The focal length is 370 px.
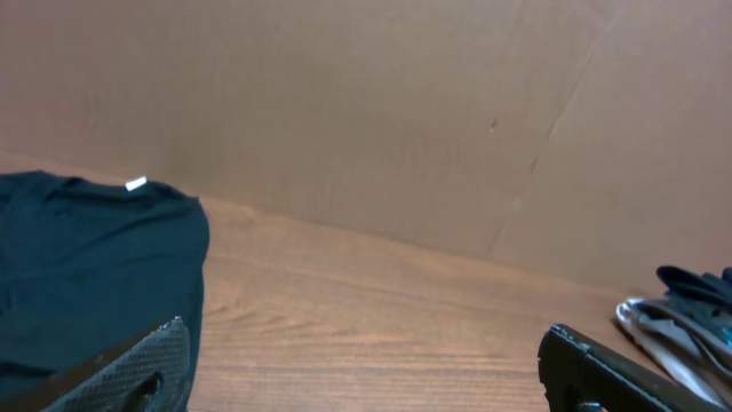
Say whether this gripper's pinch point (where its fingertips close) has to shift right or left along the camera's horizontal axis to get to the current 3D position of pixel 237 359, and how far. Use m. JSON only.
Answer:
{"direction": "left", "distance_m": 0.118}

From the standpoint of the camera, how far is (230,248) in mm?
494

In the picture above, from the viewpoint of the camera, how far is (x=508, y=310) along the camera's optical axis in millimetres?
563

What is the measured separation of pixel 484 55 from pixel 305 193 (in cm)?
34.6

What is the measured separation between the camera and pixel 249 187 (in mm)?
604

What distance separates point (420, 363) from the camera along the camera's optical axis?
15.96 inches

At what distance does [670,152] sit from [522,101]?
0.302m

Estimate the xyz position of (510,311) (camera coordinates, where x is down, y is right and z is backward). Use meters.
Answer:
(0.159, 0.217, -0.562)

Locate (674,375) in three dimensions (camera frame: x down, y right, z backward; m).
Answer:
(0.238, 0.433, -0.519)

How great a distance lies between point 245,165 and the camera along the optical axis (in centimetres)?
58.5

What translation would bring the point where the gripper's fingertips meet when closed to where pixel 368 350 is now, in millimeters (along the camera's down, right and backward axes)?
(121, 3, -305)

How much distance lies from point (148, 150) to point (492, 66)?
21.01 inches

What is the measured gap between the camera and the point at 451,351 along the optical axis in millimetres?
438

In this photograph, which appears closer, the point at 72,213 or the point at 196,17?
the point at 72,213

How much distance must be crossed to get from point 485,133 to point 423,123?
0.104 m

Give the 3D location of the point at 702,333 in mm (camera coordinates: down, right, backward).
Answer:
(172, 456, -501)

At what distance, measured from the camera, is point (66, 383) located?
0.198 ft

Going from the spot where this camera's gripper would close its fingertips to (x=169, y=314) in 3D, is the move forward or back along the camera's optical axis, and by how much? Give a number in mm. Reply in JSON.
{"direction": "forward", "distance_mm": 251}

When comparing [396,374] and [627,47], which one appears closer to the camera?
[396,374]

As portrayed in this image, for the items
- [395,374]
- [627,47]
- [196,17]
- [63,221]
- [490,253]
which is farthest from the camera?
[490,253]

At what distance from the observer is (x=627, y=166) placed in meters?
0.644

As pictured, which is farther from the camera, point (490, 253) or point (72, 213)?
point (490, 253)

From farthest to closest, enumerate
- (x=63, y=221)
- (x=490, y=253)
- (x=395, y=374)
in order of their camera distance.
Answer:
(x=490, y=253) → (x=63, y=221) → (x=395, y=374)

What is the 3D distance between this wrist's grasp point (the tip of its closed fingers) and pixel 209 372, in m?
0.283

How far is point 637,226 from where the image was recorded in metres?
0.703

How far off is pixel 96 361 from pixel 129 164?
602 mm

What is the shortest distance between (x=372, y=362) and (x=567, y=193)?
1.582 feet
